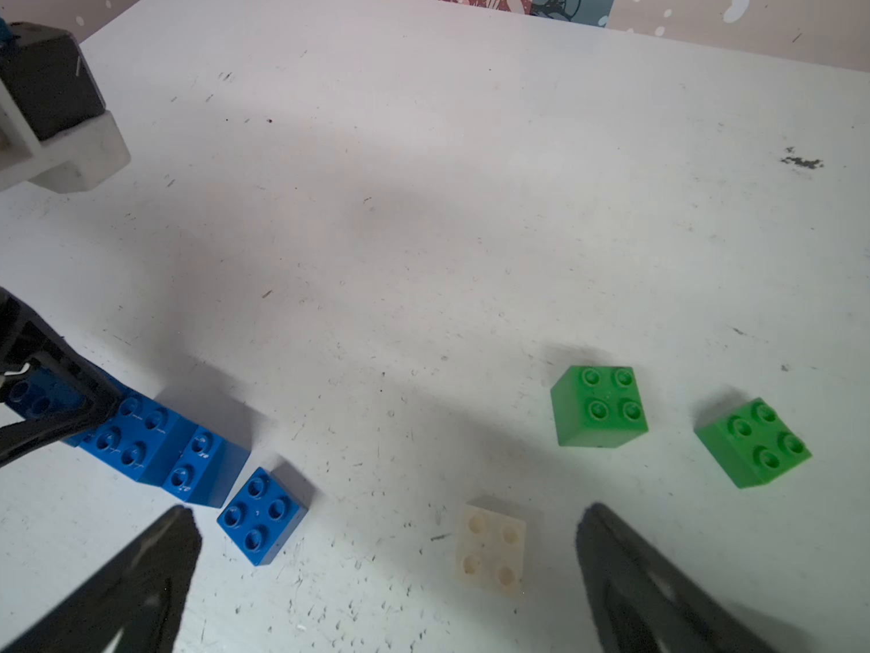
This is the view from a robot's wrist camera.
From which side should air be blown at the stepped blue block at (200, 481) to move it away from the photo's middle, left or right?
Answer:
right
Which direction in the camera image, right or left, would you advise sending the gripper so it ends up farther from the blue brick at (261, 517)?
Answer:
right
